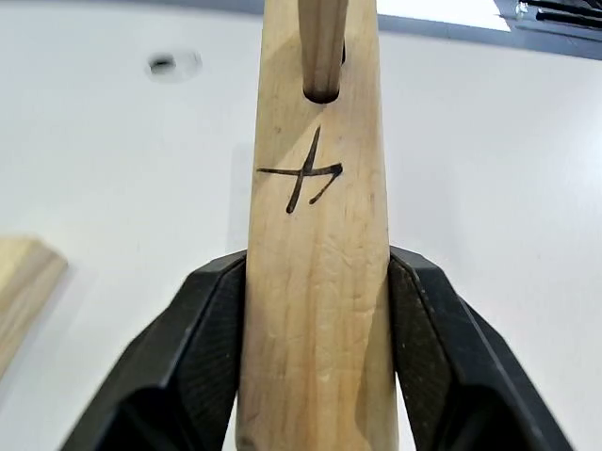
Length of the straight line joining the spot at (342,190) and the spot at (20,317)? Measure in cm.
roughly 19.4 cm
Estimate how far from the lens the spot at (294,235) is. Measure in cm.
Looks like 8.7 cm.
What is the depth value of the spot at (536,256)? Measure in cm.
18.3 cm.
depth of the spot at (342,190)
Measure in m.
I'd say 0.090 m.
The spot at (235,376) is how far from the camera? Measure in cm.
It's 7.7 cm away.
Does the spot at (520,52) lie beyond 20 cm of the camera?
Yes
